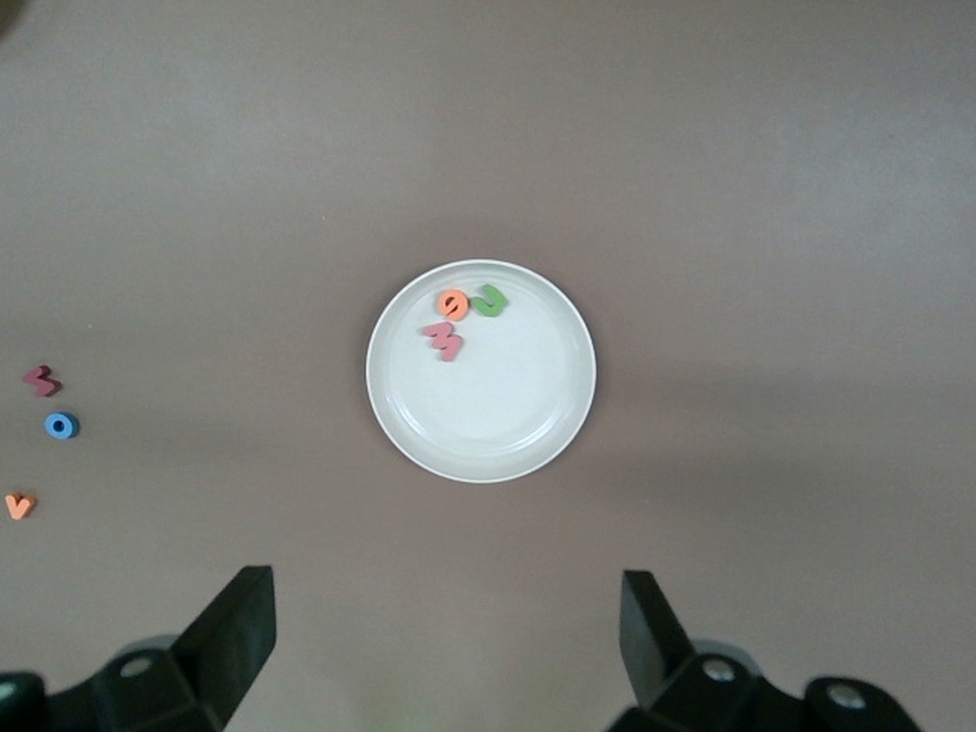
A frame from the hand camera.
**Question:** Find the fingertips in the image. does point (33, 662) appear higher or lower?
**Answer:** Point (33, 662) is lower in the image.

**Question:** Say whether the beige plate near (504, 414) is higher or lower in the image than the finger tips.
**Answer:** The beige plate near (504, 414) is higher in the image.

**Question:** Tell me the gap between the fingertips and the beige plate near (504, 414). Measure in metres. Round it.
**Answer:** About 0.38m straight-line.

